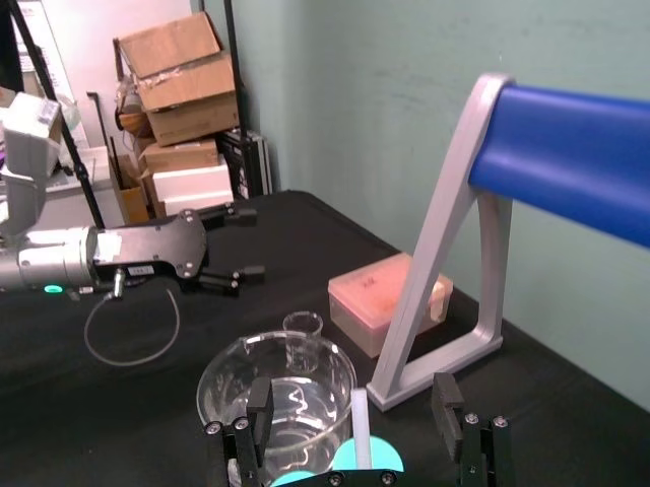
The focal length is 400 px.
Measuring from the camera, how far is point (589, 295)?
64.6 centimetres

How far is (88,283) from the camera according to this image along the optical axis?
1.150 feet

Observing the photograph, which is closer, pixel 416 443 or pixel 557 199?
pixel 557 199

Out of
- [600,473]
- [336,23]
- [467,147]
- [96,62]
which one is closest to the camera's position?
[467,147]

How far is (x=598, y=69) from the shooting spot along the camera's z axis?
54.7 centimetres

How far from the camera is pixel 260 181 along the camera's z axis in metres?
1.705

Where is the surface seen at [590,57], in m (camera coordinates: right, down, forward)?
(0.364, -0.269, 0.552)

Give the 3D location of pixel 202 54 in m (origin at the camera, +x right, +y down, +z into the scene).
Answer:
(-0.509, -0.789, 1.599)

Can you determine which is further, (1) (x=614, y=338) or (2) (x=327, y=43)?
(2) (x=327, y=43)

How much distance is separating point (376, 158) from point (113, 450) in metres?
0.895

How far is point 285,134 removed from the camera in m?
1.536

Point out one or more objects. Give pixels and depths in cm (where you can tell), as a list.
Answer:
- rod (358, 431): 16.1 cm
- teal tube cap (305, 475)

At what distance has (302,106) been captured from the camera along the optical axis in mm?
1349

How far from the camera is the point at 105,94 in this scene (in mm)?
2224

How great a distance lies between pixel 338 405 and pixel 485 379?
0.630ft

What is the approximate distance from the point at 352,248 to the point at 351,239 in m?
0.027

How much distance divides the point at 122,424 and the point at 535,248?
67.7 cm

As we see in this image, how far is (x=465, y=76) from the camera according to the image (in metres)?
0.741
